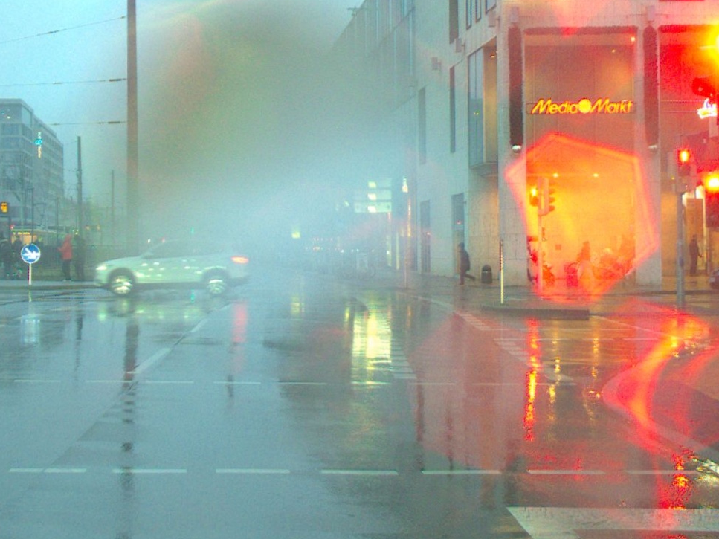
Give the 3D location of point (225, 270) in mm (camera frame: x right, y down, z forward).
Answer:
(-3786, 42, 33857)

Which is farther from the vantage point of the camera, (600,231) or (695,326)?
(600,231)

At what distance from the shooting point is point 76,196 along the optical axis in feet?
127

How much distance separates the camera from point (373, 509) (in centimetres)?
5627

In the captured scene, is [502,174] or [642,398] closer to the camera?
[642,398]

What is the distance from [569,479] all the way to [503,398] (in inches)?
1507

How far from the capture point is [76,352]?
3889cm

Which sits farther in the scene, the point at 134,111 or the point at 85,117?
the point at 134,111

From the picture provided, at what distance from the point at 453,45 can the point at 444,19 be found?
2130 millimetres

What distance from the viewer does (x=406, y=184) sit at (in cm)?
5702

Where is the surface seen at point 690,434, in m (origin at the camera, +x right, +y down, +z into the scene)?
(2.67, 1.28, 9.96)

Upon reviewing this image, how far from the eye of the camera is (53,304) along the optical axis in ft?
127

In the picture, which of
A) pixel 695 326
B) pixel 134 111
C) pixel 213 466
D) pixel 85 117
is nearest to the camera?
pixel 213 466

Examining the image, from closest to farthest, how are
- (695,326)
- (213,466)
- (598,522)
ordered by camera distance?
(598,522)
(213,466)
(695,326)

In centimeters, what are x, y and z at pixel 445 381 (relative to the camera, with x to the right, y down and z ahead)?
(395, 498, 5656)

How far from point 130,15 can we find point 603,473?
39585 millimetres

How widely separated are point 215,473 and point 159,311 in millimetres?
26185

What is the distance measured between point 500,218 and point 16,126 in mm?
21838

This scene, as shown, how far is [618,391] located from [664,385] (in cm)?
97

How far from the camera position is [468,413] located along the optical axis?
5177cm

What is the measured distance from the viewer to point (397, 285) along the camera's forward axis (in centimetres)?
5709

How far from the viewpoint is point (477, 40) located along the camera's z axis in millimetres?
49747

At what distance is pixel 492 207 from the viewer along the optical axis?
169 ft
